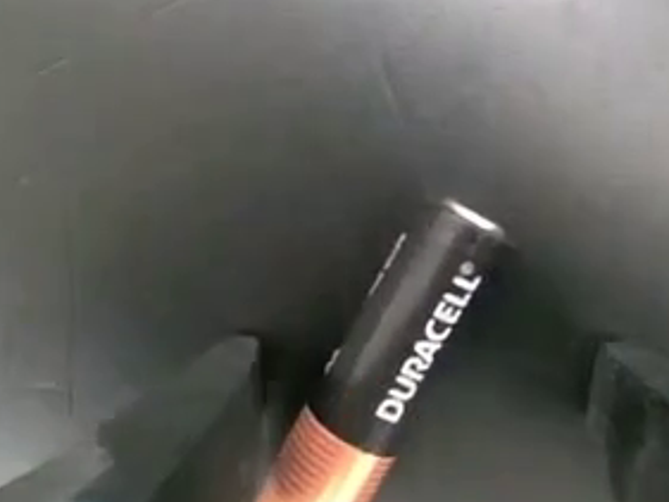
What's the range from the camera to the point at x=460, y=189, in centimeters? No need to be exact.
11 cm
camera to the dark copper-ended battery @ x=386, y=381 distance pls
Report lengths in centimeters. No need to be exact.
10 cm
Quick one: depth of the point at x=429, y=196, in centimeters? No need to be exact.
11 cm
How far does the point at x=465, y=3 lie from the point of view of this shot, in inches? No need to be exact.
4 in
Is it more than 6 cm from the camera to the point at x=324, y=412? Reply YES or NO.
YES
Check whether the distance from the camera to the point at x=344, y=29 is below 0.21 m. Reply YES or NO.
YES
